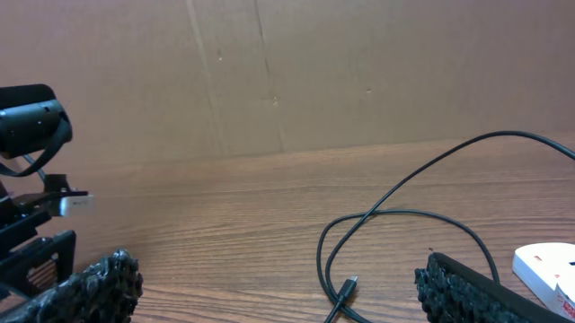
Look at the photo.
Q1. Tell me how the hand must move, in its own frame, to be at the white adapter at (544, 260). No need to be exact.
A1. Move 24 cm right, 12 cm down and 13 cm forward.

